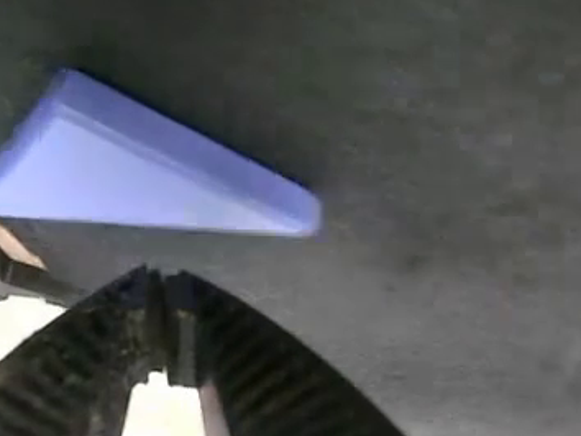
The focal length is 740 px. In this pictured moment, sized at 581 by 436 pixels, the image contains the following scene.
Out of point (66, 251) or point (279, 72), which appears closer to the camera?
point (279, 72)

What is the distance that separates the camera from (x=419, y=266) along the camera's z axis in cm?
14.2

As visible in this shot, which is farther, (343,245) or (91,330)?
(343,245)

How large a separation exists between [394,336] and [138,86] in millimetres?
97

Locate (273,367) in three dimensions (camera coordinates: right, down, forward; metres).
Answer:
(-0.002, 0.021, 0.106)

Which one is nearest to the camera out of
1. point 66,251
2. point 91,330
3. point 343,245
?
point 91,330

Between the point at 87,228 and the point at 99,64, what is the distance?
0.180 feet

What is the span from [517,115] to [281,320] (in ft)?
0.299

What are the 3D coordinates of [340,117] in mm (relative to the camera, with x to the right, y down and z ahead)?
(7, -14, 105)

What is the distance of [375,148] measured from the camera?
0.110 metres

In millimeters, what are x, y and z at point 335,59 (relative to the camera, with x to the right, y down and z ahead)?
(6, -20, 95)

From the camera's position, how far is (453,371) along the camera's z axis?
19.1cm

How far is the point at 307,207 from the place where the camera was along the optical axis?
121 mm

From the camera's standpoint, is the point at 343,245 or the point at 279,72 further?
the point at 343,245

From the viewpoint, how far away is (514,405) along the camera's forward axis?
0.208 m

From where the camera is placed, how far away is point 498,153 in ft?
0.355

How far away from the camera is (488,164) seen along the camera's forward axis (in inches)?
4.37

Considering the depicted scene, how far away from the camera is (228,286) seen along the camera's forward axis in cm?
16.4

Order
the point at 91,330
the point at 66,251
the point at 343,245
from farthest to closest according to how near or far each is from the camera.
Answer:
the point at 66,251 > the point at 343,245 > the point at 91,330

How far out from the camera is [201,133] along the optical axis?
4.42 inches

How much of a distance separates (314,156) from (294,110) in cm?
1.2

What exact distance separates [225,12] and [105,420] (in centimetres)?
5.6

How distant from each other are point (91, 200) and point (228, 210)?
2.3cm
